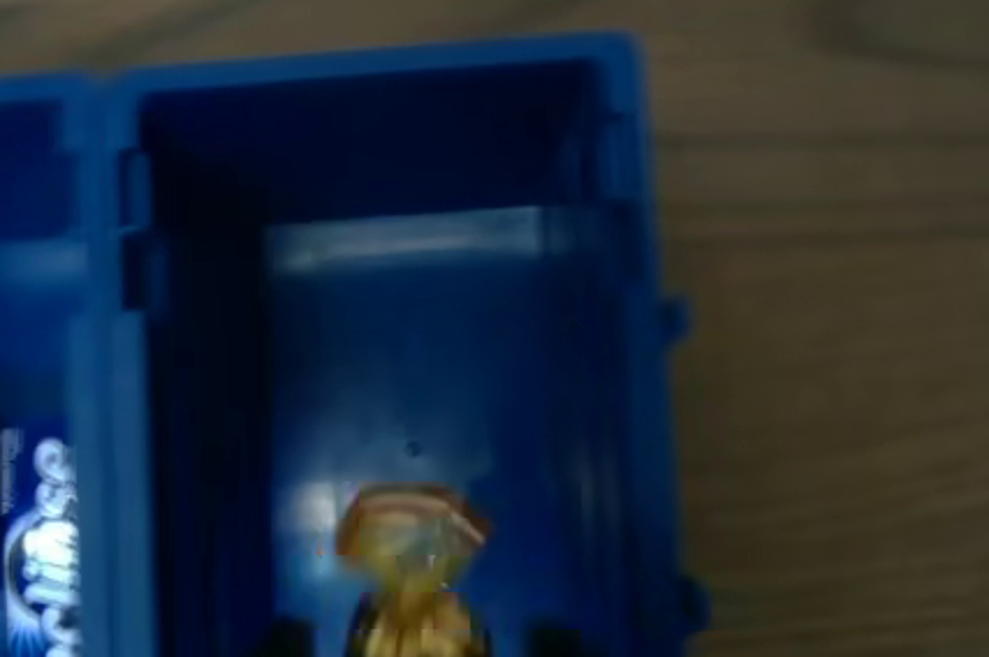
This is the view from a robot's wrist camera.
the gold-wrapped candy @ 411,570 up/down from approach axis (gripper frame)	Up 1.5 cm.
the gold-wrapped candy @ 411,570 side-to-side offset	Left 0.2 cm.
